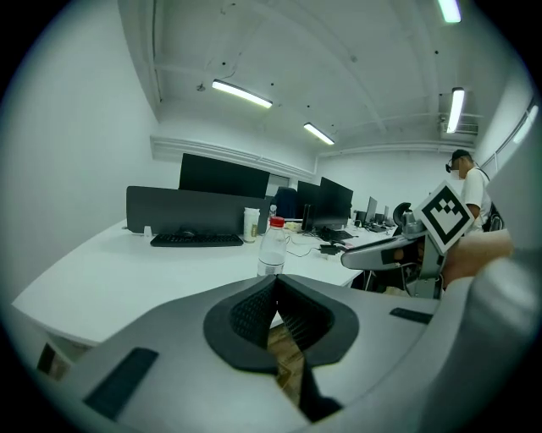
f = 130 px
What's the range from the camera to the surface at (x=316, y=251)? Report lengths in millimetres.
723 mm
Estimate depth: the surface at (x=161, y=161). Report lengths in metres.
2.300 m
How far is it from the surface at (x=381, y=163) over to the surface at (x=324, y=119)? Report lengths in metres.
2.067 m
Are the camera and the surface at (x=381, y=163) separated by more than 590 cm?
no
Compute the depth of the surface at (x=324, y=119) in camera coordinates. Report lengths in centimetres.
299.7 cm
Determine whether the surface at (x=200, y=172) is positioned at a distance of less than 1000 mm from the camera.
yes
